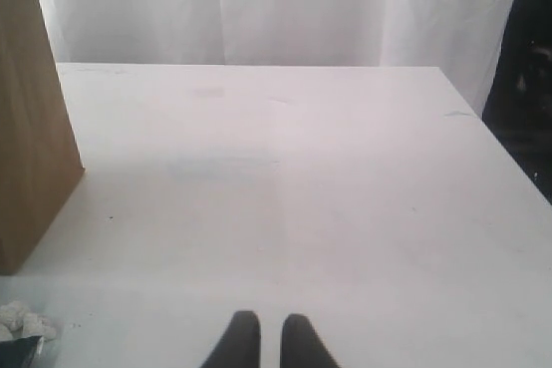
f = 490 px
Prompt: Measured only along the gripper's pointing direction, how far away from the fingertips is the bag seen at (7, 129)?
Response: 242 mm

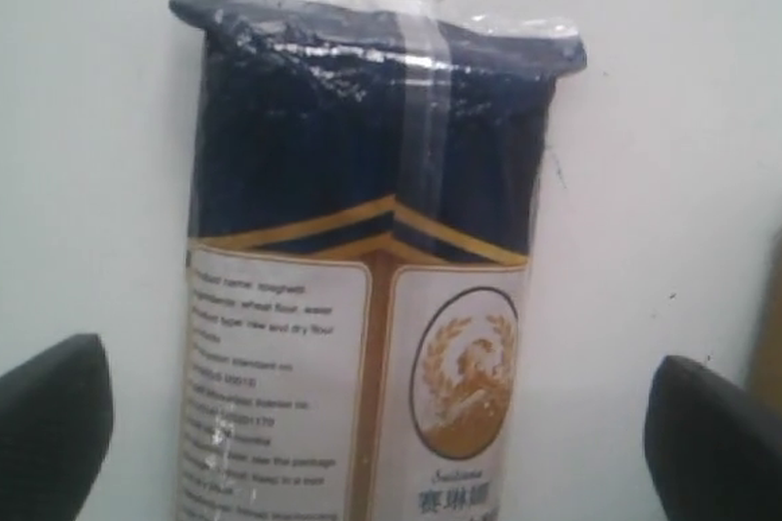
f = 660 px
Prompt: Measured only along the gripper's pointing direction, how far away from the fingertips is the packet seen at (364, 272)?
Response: 31 mm

